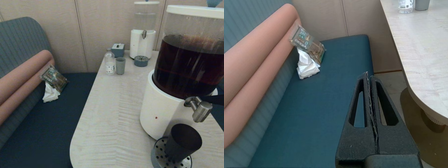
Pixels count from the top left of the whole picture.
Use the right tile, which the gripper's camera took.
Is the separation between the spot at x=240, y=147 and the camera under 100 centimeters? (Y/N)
Y
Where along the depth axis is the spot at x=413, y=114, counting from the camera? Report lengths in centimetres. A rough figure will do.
110 centimeters
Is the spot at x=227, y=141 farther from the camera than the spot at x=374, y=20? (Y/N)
N
